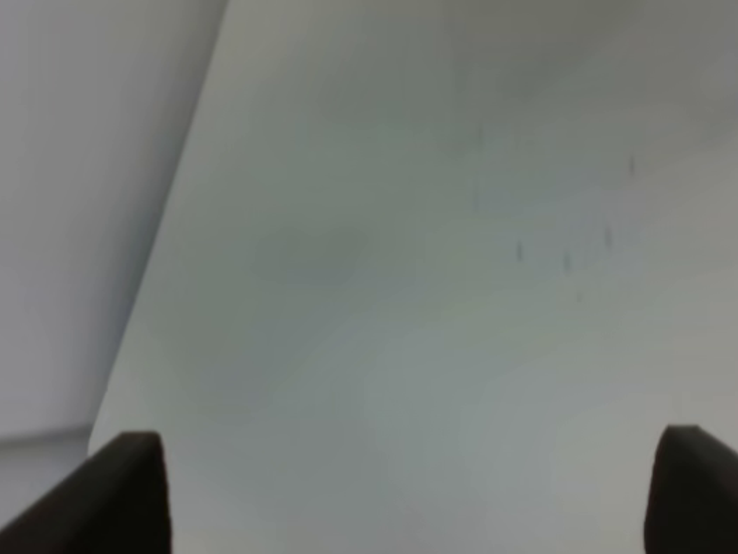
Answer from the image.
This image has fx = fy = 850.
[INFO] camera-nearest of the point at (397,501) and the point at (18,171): the point at (397,501)
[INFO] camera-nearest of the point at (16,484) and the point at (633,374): the point at (633,374)
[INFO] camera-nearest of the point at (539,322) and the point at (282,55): the point at (539,322)
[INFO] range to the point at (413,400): 45.7 centimeters
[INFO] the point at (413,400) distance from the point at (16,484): 38.5 centimeters
